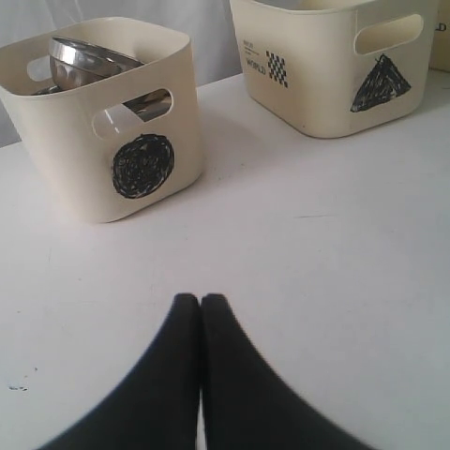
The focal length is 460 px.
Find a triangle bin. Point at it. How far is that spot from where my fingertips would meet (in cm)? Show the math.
Where the fingertips would meet: pixel (200, 327), depth ≈ 12.0 cm
Triangle bin: pixel (336, 56), depth ≈ 45.7 cm
Forward = object depth - fingertip depth = 45.7 - 12.0 = 33.7 cm
Right of the fingertips ≈ 13.8 cm
Down from the fingertips ≈ -17.7 cm
Distance = sqrt(forward^2 + right^2 + down^2) = sqrt(33.7^2 + 13.8^2 + (-17.7)^2) = 40.5 cm
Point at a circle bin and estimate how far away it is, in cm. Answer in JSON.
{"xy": [103, 116], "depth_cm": 42.6}
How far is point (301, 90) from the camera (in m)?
0.503
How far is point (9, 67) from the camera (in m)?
0.521
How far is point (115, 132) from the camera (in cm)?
41.8
